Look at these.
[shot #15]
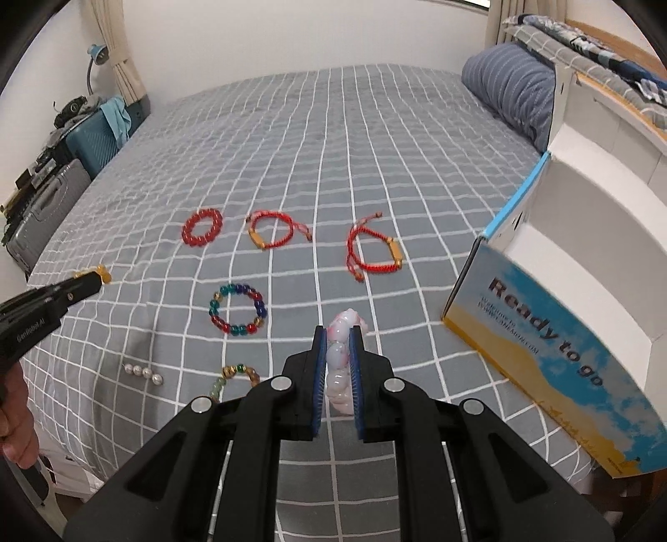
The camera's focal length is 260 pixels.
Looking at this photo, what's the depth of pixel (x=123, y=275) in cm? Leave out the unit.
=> 28.3
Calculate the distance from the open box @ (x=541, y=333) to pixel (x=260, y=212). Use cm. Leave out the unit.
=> 33.5
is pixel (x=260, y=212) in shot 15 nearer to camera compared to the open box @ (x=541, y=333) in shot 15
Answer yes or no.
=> No.
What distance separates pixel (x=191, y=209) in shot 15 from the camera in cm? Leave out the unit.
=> 36.4
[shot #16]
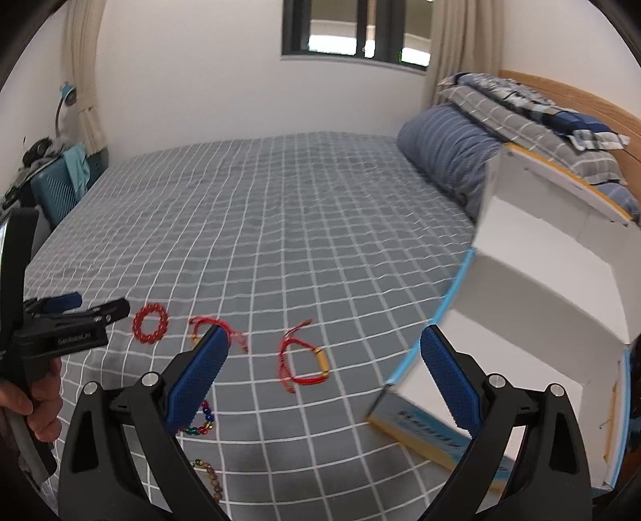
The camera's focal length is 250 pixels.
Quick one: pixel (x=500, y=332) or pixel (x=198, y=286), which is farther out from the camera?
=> pixel (x=198, y=286)
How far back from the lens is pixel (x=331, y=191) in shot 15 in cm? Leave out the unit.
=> 36.1
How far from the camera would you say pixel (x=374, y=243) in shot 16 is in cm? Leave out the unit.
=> 50.3
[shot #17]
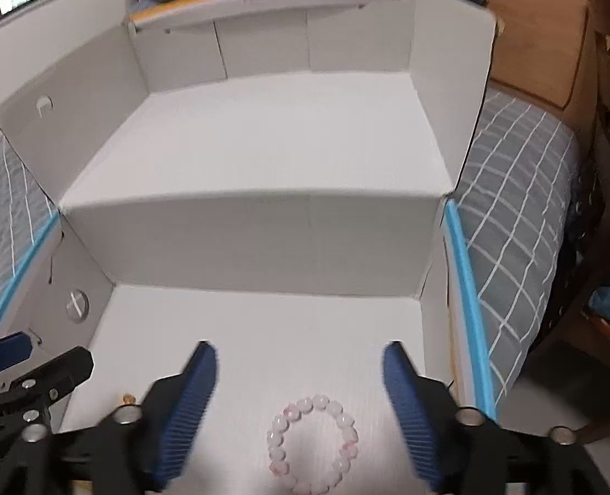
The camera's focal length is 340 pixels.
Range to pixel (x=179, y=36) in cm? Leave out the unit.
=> 33.3
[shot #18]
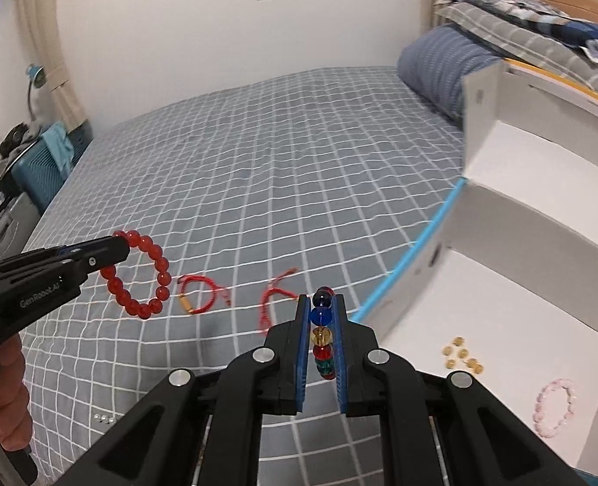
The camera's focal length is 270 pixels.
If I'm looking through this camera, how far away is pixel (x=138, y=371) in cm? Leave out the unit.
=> 27.6
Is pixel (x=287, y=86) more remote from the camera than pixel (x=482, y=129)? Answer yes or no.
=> Yes.
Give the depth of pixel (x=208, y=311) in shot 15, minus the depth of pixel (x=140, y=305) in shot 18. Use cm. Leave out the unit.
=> 5.6
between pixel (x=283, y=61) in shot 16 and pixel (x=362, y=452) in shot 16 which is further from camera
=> pixel (x=283, y=61) in shot 16
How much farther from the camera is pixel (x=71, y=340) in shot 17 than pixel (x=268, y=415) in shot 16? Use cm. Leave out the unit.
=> 3.8
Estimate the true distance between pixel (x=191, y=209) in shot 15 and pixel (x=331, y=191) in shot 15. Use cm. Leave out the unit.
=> 23.3
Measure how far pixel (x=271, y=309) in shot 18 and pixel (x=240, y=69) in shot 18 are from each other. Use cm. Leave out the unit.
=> 103.0
